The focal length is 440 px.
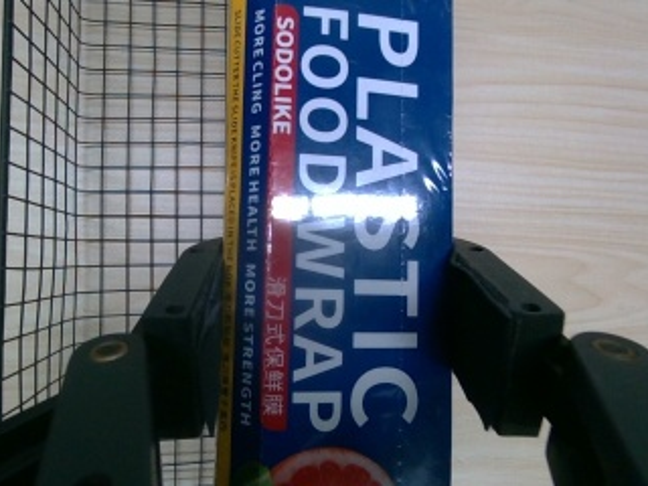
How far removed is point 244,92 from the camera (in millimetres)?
90

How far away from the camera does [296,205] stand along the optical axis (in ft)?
0.291

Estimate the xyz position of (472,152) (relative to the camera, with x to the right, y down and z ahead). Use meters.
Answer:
(0.087, -0.053, 0.266)

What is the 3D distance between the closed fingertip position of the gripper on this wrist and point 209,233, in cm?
13.6

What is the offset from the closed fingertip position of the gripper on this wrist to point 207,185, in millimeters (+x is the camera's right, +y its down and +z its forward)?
(-63, -39, 120)

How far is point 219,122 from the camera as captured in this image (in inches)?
9.31

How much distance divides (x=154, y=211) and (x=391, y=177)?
16.9cm

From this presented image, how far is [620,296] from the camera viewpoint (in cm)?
28.4

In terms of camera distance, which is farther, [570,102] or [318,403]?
[570,102]

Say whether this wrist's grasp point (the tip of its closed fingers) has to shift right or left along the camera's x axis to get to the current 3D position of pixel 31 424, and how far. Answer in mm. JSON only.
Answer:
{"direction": "left", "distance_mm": 43}

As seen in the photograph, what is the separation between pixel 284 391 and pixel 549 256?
0.238 metres

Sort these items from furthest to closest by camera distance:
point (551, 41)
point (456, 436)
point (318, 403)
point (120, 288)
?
point (551, 41), point (456, 436), point (120, 288), point (318, 403)

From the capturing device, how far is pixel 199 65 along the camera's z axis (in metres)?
0.235

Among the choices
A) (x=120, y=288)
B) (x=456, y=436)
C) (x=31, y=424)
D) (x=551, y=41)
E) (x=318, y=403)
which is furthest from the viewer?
(x=551, y=41)

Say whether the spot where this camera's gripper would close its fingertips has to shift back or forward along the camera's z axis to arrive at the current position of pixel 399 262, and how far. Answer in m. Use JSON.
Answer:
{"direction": "back", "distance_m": 0.021}

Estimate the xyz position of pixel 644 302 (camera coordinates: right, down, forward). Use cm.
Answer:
(19.7, 3.7, 28.7)

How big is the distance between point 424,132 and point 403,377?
0.052 meters

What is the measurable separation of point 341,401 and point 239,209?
43 millimetres

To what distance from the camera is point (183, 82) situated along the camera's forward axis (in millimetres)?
233

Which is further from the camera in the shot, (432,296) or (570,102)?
(570,102)

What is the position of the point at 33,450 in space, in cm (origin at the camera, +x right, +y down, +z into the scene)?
(-4.2, 3.0, 6.0)

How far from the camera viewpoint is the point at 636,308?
11.24 inches

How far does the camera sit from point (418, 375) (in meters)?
0.091

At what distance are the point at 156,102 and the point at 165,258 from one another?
8.4cm

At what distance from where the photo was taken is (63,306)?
21.1 centimetres

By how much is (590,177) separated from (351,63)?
0.802 ft

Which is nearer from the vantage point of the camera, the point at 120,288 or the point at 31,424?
the point at 31,424
